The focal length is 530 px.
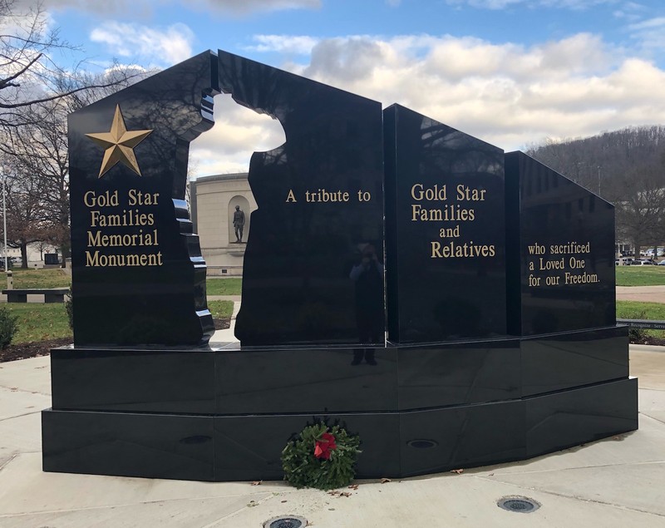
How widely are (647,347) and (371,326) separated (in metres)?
7.83

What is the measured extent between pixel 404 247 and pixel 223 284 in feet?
83.8

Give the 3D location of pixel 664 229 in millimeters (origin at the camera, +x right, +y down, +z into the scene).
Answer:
(35783, -3672, 56719)

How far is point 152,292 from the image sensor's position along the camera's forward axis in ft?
14.5

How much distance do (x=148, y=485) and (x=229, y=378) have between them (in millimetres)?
1024

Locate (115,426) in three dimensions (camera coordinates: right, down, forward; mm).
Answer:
(-1784, 1342, 4336)

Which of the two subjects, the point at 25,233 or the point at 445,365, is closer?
the point at 445,365

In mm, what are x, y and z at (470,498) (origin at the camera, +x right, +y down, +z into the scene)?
(970, 1642, 3688)

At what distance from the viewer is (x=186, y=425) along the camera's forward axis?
13.9 feet

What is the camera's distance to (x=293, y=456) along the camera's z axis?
401 centimetres

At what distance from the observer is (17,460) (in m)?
4.67

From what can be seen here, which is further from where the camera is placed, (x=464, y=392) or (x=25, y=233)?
(x=25, y=233)

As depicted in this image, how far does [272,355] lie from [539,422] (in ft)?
7.89

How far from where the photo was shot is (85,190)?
14.8 feet

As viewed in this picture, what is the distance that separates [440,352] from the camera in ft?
14.1

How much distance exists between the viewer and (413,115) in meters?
4.31

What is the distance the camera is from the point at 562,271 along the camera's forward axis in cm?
495

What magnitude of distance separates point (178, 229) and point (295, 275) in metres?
1.08

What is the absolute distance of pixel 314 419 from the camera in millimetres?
4168

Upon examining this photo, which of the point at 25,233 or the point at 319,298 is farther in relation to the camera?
the point at 25,233

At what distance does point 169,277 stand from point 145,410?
1105 millimetres
